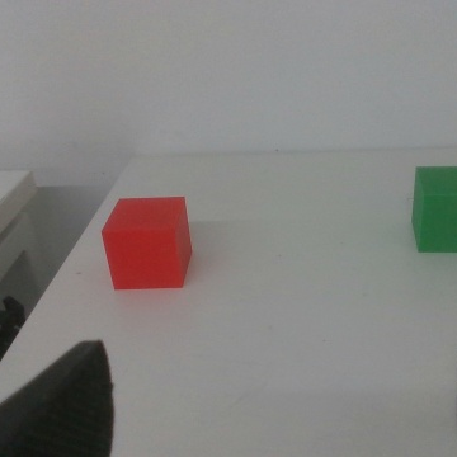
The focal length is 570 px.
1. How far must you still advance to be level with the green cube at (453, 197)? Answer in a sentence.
To be level with the green cube at (453, 197), the gripper must still advance 31.8 centimeters.
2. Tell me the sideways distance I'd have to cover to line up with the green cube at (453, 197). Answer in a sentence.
To be in line with the green cube at (453, 197), the fingertips should slide 13.6 centimeters right.
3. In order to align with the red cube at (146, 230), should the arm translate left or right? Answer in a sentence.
From the hand's current position, the red cube at (146, 230) is to the left.
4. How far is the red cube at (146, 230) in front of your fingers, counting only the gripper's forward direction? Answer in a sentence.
Moving straight along its axis, the tool tip reaches the level of the red cube at (146, 230) after 28.5 centimeters.
